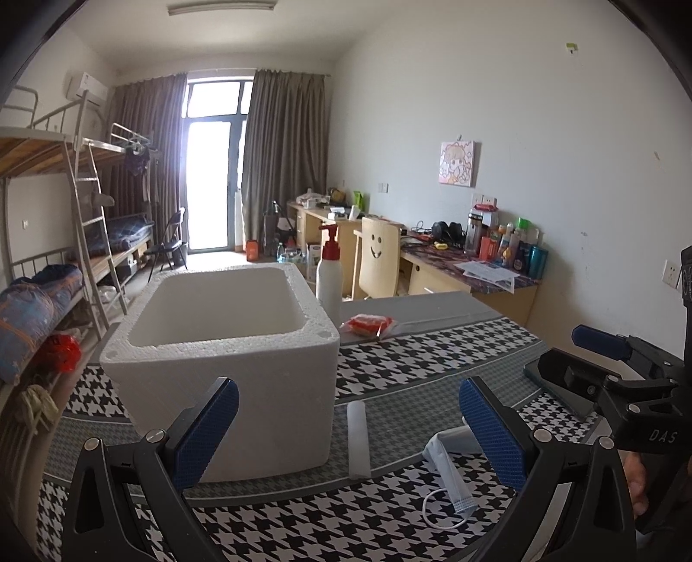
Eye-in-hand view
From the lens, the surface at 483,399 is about 0.09 m away.
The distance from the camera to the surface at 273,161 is 3.19 m.
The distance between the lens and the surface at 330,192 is 3.10 m.
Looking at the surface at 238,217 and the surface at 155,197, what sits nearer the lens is the surface at 155,197.
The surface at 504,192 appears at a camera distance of 1.16 m.
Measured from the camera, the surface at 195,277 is 0.26 m away.
